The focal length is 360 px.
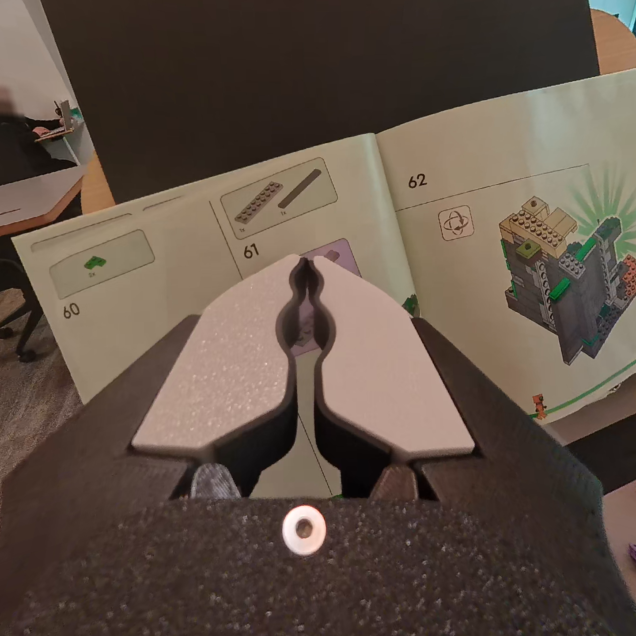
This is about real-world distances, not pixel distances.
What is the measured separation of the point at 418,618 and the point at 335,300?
0.070 m

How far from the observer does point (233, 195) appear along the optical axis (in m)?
0.167

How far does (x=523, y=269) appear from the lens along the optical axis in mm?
196

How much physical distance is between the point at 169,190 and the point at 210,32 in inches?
3.09

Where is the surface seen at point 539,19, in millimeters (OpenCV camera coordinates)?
(123, -168, 187)

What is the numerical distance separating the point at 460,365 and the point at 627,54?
10.31 inches

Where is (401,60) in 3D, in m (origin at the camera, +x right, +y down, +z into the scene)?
(0.044, -0.136, 0.175)

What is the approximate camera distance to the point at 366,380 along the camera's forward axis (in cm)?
7.9

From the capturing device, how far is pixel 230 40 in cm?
16.0

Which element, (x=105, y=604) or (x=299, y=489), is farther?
(x=299, y=489)

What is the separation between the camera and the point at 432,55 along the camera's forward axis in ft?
0.583

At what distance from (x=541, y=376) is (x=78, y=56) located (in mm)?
285

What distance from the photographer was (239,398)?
7.4 centimetres

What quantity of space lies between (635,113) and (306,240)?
0.223 m

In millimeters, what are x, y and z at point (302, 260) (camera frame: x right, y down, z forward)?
(-6, -20, 119)

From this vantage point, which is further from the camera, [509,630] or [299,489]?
[299,489]

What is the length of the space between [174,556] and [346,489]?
6.28 inches

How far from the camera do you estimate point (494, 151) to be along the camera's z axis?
183 mm

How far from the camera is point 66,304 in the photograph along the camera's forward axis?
0.174 meters

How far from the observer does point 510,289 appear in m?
0.196
